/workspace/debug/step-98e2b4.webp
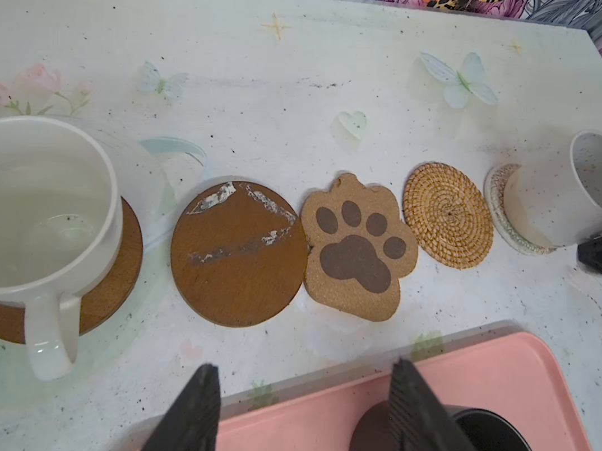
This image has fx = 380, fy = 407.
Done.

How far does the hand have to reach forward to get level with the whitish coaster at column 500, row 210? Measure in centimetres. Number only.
28.9

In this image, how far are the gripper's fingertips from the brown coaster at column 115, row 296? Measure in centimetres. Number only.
21.4

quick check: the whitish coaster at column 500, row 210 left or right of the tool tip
right

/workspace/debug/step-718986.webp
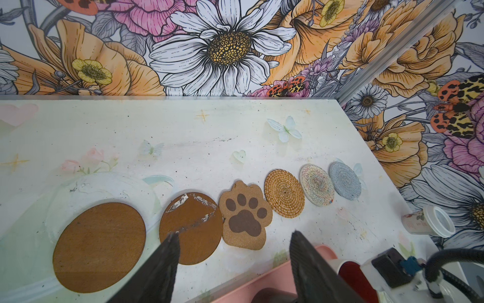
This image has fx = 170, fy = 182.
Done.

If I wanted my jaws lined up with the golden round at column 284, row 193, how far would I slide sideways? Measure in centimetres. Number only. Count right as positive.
11.7

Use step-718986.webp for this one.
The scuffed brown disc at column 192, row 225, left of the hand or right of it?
left

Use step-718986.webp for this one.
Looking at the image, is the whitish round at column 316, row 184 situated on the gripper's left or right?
right

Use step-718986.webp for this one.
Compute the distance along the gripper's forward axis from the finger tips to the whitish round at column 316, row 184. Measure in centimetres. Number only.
28.9

